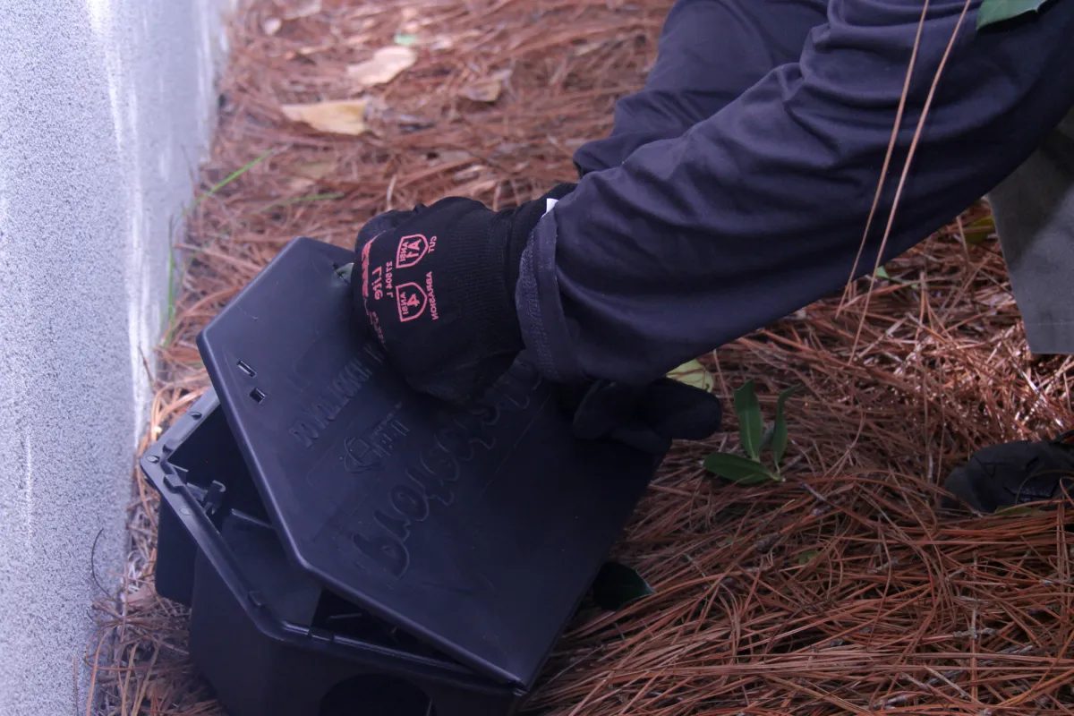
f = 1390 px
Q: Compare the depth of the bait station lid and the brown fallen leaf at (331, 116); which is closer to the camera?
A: the bait station lid
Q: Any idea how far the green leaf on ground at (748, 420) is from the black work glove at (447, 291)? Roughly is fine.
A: 20 cm
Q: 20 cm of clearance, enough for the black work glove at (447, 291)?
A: yes
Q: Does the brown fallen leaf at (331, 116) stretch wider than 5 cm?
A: no
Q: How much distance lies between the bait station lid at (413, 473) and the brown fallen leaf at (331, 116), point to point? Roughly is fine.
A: 52 cm
